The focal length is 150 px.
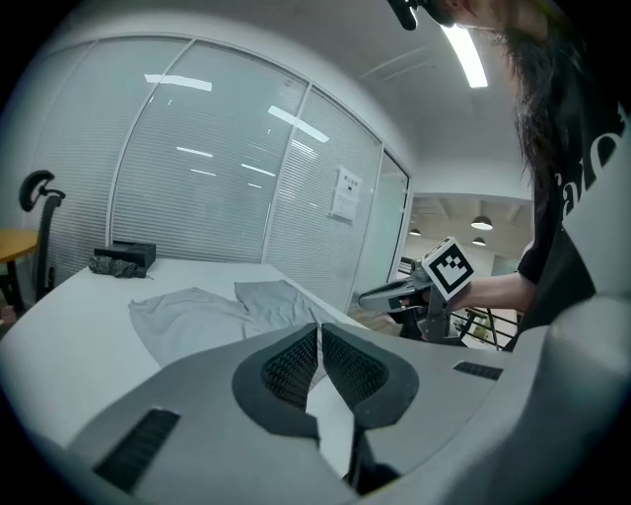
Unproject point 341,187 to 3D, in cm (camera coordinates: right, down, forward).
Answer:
(23.3, -59.6, 131.1)

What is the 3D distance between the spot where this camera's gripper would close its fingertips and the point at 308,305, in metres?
0.476

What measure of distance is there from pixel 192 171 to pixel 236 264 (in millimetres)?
633

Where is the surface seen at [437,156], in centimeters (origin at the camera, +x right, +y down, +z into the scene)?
(199.0, -158.1, 180.3)

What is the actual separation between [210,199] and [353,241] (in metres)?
1.311

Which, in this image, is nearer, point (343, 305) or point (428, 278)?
point (428, 278)

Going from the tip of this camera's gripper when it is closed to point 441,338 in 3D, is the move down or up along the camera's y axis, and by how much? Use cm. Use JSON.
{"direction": "down", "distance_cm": 8.8}

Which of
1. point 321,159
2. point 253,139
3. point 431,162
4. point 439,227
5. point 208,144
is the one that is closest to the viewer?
point 208,144

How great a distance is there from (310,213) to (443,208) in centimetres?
529.6

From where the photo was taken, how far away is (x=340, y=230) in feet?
4.636

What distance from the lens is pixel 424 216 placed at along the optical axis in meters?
4.663

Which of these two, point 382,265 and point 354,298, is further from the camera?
point 382,265

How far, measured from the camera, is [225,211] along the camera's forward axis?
83.9 cm

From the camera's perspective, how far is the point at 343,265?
1.541 metres

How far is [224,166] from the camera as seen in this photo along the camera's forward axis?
765 mm

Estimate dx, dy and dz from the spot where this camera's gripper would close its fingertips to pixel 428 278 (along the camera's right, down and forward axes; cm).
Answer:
(15.9, -1.3, 8.1)

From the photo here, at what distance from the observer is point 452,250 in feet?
0.536

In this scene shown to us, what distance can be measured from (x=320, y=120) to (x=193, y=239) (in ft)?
4.423

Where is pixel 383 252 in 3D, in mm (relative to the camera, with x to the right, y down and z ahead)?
(926, 15, 1974)

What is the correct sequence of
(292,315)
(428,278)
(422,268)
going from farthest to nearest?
(292,315)
(422,268)
(428,278)

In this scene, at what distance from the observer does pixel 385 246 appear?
198.5cm

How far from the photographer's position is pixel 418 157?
207.1 centimetres

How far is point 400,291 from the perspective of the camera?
214mm

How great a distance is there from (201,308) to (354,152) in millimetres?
1668

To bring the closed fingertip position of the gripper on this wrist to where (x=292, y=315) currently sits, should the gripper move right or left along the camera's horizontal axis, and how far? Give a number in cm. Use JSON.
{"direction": "left", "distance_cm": 8.7}

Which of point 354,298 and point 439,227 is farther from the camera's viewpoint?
point 439,227

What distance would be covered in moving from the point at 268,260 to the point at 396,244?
196.0cm
